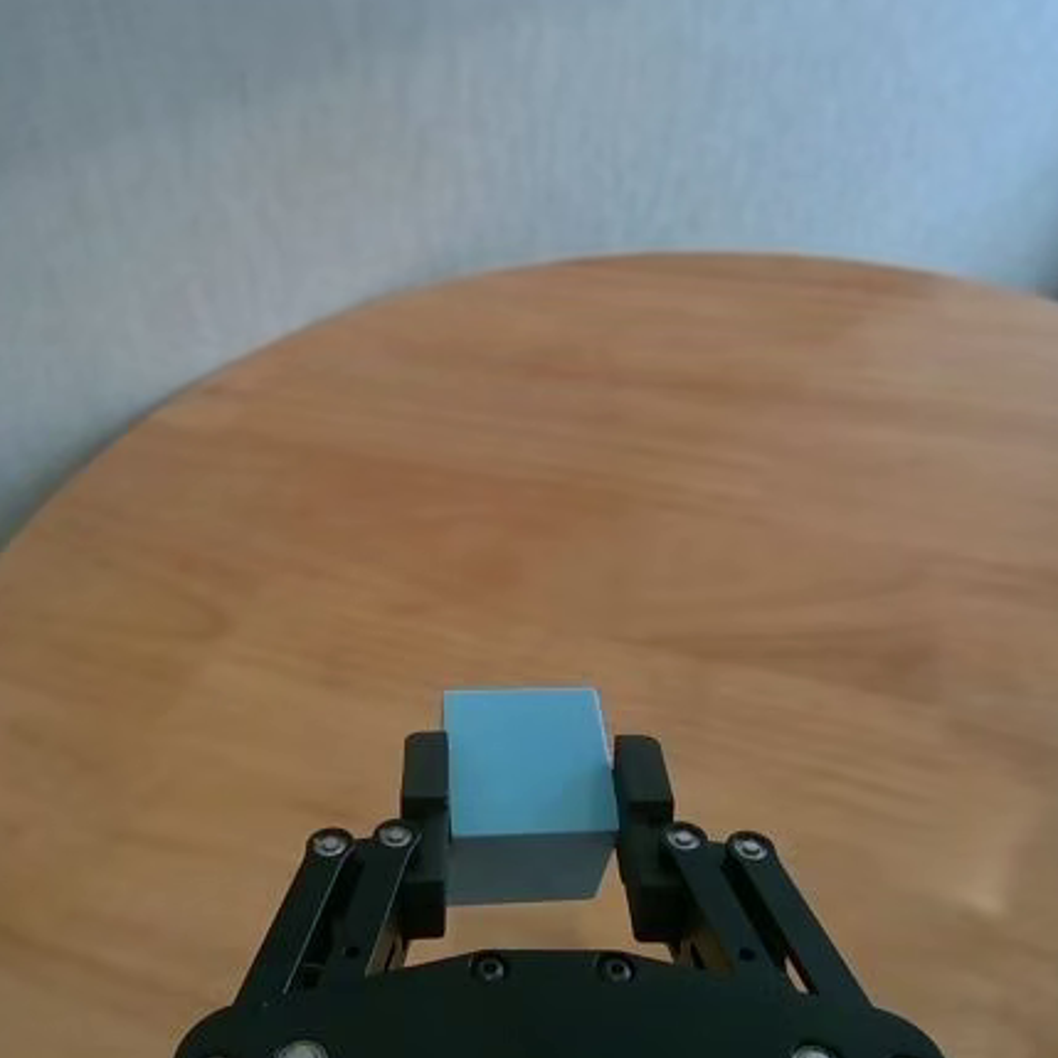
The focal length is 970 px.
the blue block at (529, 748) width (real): 0.029 m
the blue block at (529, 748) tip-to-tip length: 0.040 m
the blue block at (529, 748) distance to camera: 0.180 m
